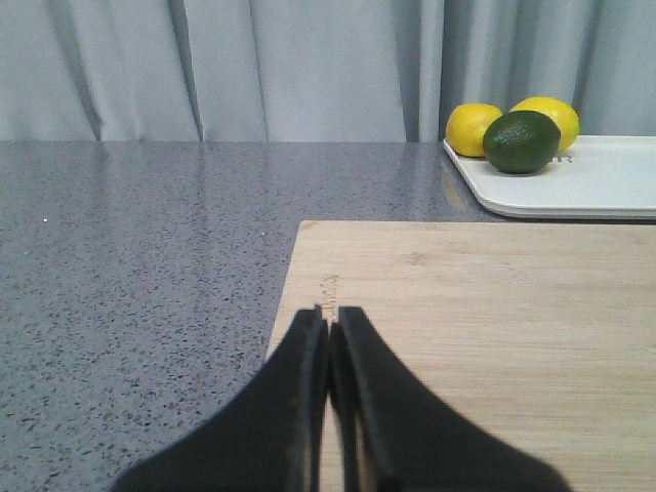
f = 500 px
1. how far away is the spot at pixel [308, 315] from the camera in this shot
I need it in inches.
Its depth is about 4.6 inches.
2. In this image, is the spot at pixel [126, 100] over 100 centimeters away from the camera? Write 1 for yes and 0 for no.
0
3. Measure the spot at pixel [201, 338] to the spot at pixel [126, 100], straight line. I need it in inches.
Just about 19.8 inches.
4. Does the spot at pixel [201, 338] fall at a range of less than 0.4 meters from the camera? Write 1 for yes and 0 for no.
1
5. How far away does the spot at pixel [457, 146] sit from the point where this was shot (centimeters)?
59.2 centimeters.
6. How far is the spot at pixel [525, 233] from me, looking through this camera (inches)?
It's about 14.2 inches away.
